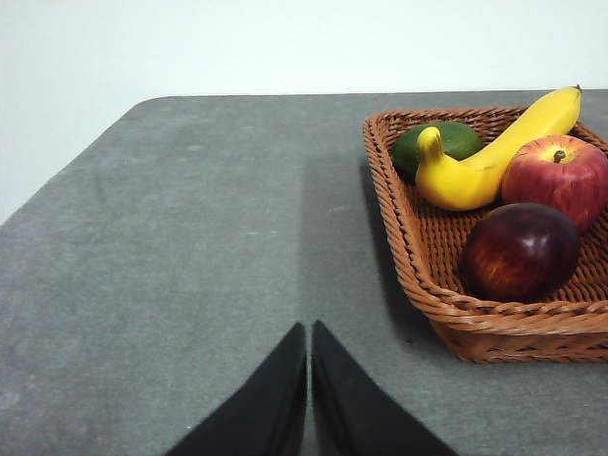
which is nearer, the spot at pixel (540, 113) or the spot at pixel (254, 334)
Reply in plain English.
It looks like the spot at pixel (254, 334) is nearer.
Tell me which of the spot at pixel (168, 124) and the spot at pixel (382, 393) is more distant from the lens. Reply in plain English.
The spot at pixel (168, 124) is further.
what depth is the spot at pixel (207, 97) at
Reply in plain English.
I'd say 28.3 in.
